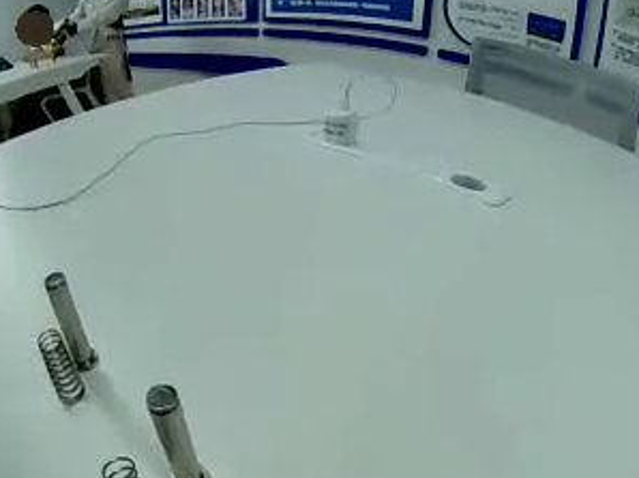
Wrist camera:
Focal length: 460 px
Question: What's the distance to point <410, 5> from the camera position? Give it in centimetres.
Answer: 209.7 cm

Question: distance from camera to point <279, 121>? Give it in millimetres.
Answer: 639 mm

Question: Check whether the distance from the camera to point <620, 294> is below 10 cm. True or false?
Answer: False

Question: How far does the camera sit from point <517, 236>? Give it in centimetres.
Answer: 37.3 cm

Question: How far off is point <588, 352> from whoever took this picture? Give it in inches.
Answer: 9.8 in

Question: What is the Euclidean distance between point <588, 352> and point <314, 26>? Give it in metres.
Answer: 2.677 m

